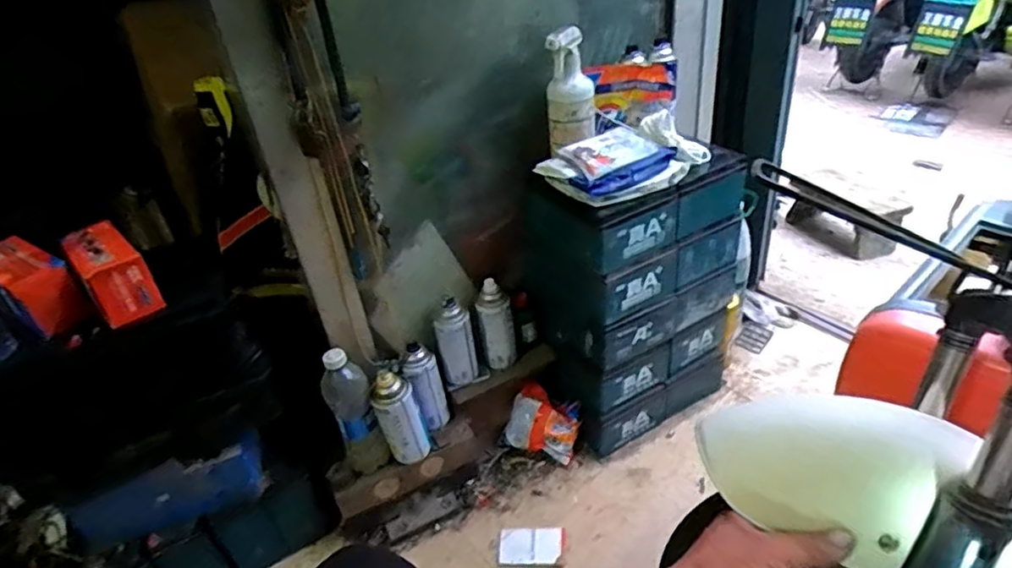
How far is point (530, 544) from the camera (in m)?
0.95
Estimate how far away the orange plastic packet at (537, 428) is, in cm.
109.5
